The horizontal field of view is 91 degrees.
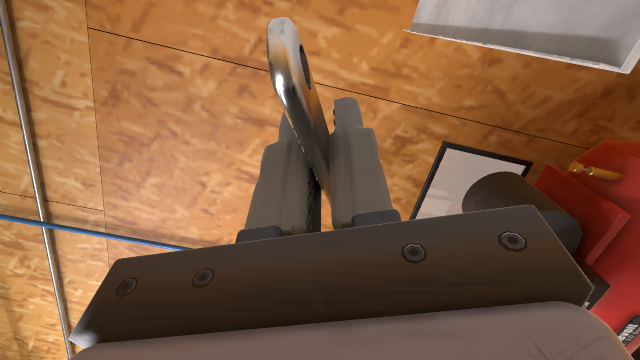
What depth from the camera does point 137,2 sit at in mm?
1032

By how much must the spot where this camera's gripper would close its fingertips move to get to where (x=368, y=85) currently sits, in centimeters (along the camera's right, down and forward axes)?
(17.4, -31.8, 100.1)

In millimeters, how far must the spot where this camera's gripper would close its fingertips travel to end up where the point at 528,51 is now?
227

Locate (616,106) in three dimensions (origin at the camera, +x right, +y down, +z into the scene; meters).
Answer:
(1.108, -0.275, 1.188)

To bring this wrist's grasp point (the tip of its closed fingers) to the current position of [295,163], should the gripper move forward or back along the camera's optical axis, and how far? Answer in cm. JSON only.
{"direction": "back", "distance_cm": 4.2}

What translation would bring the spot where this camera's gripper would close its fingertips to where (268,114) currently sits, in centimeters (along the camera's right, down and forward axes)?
(-19.7, -22.3, 105.1)

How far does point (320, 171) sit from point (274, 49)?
0.170ft

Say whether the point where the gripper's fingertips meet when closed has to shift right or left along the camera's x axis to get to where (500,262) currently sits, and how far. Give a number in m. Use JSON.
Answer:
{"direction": "right", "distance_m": 0.029}

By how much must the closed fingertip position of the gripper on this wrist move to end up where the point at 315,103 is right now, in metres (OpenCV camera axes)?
(-0.004, 0.002, -0.058)

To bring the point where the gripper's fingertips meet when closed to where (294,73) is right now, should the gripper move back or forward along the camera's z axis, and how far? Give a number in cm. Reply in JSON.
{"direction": "back", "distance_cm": 7.7}

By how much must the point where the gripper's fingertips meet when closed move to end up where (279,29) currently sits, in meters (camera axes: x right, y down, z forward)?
(-0.012, -0.011, -0.077)

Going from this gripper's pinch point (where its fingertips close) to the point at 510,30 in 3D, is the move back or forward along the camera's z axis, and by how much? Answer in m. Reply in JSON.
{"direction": "forward", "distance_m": 0.173}

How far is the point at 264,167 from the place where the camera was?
111 millimetres

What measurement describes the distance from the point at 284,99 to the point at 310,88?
13mm

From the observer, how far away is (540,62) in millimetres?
1116

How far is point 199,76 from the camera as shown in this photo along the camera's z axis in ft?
3.736

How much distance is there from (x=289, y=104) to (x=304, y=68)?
0.054 ft

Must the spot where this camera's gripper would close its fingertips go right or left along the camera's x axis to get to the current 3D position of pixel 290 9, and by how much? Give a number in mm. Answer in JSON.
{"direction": "left", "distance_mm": 99}

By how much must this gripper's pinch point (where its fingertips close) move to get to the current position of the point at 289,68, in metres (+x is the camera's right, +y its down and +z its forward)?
(-0.009, -0.001, -0.078)

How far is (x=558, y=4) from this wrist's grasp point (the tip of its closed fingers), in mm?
259
